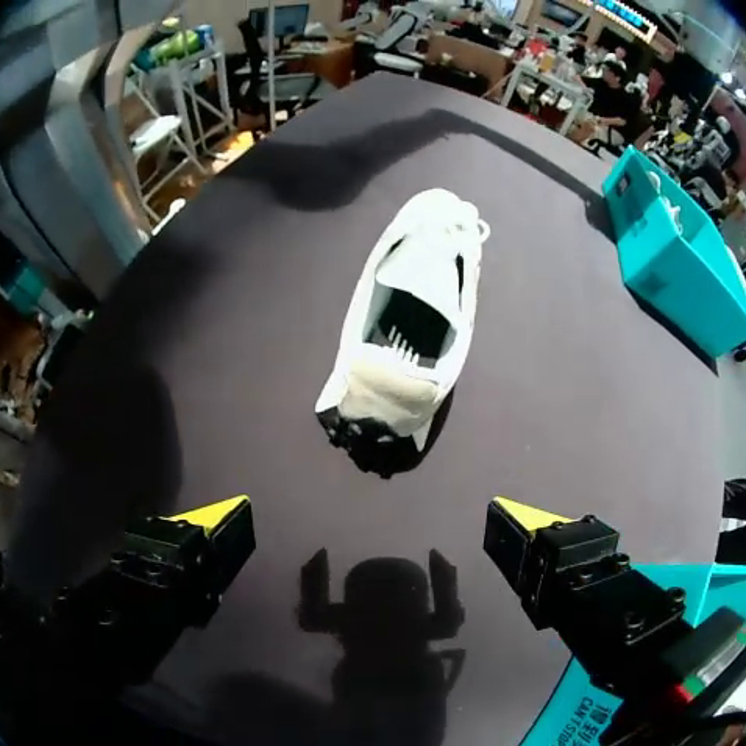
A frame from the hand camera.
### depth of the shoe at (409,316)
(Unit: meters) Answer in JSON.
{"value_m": 0.269}

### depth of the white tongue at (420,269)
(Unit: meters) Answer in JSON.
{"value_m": 0.220}

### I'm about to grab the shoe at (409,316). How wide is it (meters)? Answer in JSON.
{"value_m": 0.087}

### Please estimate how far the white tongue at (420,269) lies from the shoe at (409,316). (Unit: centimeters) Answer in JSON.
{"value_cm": 5.4}

